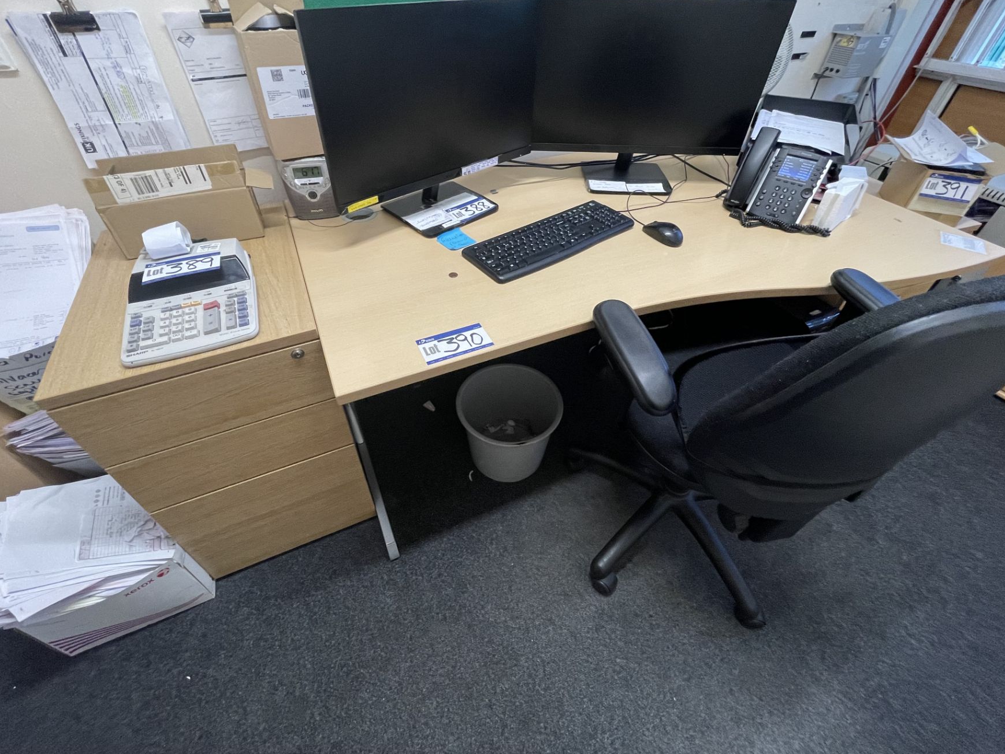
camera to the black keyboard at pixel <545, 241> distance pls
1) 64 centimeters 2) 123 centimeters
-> 2)
